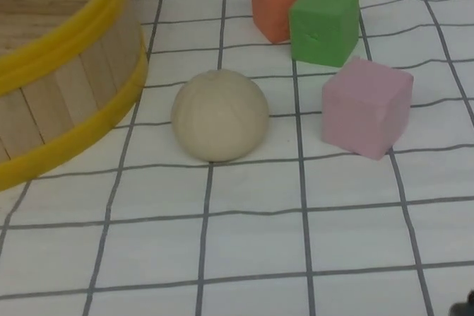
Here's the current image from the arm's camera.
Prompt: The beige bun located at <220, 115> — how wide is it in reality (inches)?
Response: 2.0 inches

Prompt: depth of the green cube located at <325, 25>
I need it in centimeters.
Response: 37.3 centimeters

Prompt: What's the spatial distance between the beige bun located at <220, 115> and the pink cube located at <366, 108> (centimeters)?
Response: 7.3 centimeters

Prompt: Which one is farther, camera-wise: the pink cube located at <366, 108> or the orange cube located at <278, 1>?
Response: the orange cube

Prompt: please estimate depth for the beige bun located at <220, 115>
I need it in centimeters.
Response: 32.1 centimeters

